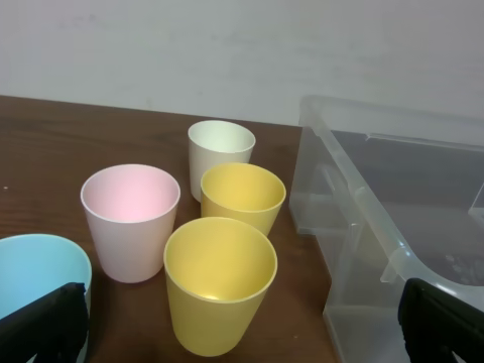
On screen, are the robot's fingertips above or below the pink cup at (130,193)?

below

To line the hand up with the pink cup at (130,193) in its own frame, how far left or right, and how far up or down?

96 millimeters left, 66 millimeters down

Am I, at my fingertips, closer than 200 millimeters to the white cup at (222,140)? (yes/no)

no

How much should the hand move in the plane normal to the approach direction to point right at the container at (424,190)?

255 millimeters right, 133 millimeters down

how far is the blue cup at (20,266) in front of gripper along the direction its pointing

~92 millimeters

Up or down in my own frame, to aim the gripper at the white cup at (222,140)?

down

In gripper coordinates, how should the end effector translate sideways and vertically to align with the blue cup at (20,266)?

139 millimeters left, 68 millimeters down

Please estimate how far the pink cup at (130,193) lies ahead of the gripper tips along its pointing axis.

~189 millimeters

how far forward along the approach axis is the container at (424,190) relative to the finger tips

~325 millimeters

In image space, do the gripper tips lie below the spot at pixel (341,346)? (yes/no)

no

